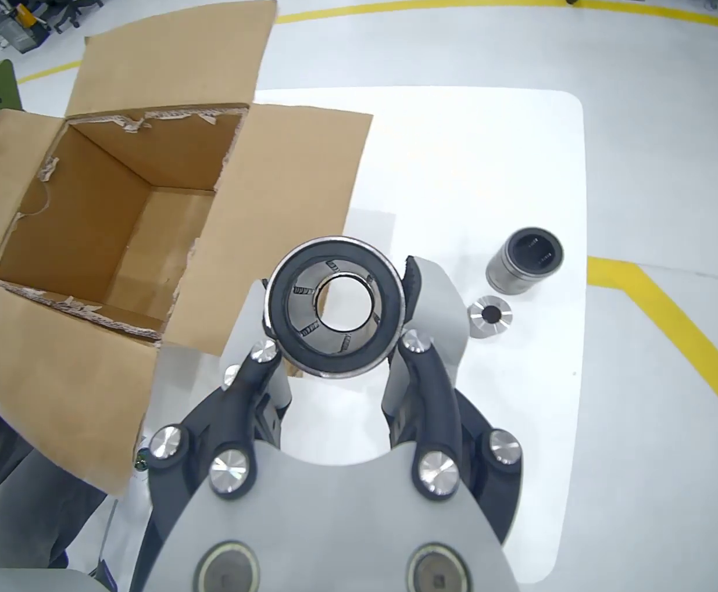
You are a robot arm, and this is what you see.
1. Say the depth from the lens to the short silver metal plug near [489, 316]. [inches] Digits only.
10.7
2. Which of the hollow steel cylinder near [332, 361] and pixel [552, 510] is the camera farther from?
pixel [552, 510]
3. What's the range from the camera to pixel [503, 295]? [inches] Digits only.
12.6
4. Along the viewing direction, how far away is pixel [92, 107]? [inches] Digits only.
11.4
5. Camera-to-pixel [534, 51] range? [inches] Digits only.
46.9
